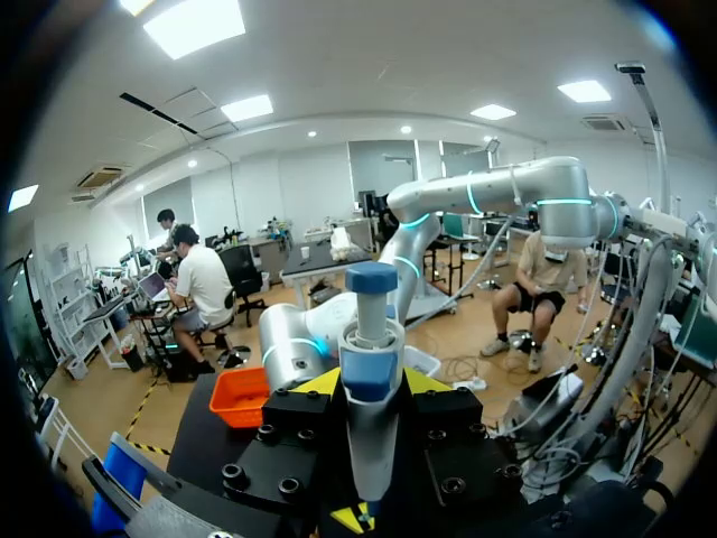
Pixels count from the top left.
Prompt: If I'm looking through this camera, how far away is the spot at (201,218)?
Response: 416.8 cm

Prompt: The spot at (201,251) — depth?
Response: 154.0 cm

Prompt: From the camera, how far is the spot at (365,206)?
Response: 496.6 cm

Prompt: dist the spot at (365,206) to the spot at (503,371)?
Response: 430.2 cm

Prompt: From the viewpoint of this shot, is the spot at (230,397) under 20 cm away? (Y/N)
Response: N

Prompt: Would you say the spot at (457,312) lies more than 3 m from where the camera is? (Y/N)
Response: N

